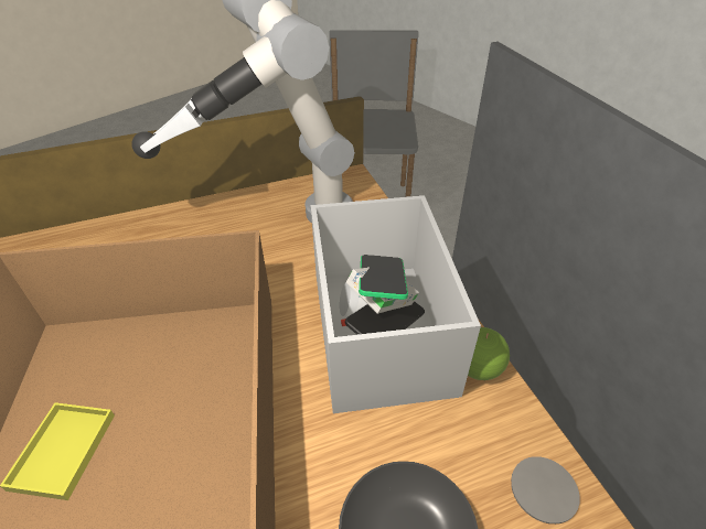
The range from the camera to the ball @ x=140, y=141 is 76.5 cm.
The depth of the coaster @ x=545, y=490 is 64.4 cm.
From where the picture was taken, the phone @ x=383, y=278 is about 74.4 cm away.
Out of the tray @ x=59, y=452 and the spot at pixel x=91, y=369, closest to the camera is the tray @ x=59, y=452.
Seen from the camera, the spot at pixel x=417, y=281 lies at a depth of 93.5 cm.
In camera coordinates, the spot at pixel x=308, y=38 has a depth of 70.8 cm.
